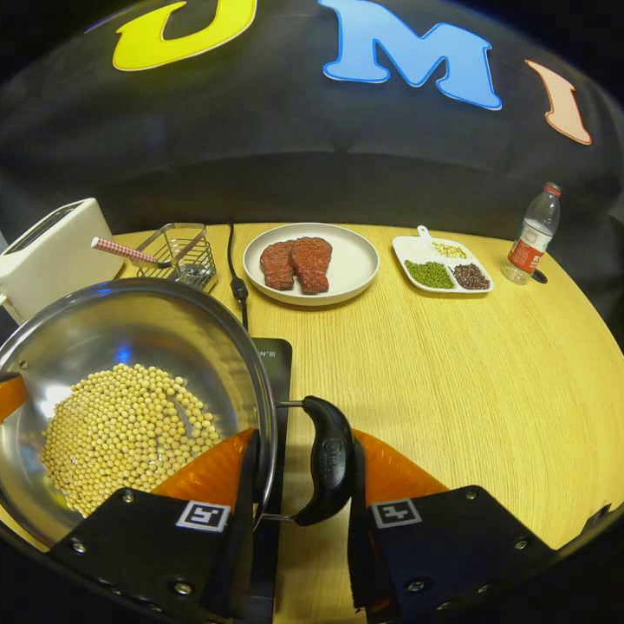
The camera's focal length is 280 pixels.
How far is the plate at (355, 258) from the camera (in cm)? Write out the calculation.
Real size ≈ 20.9 cm
Opposite edges: (243, 264), (379, 264)
Size in the image = 379 - 243 = 136 px
Depth = focal length * real size / size in the image = 280 * 20.9 / 136 = 43.0 cm
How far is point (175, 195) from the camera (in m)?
0.490
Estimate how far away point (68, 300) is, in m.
0.201
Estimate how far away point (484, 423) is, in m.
0.234
